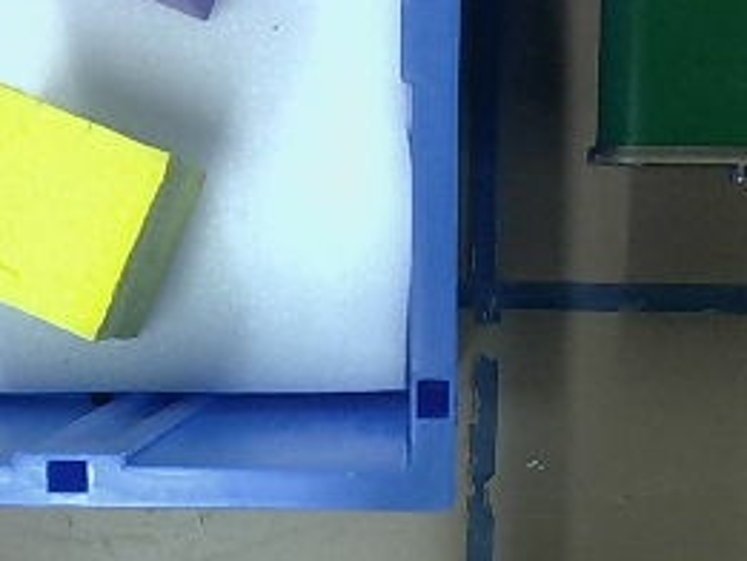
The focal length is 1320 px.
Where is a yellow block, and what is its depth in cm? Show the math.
Pixel: (55, 213)
Edges: (15, 308), (92, 123)
Apparent size = sqrt((92 - 15)**2 + (308 - 123)**2) = 200 px
True size ~ 5.7 cm
Distance from the camera = focal length * true size / apparent size = 1320 * 5.7 / 200 = 37.6 cm
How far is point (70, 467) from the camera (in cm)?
34.0
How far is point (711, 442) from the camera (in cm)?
47.2
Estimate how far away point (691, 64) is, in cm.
38.7
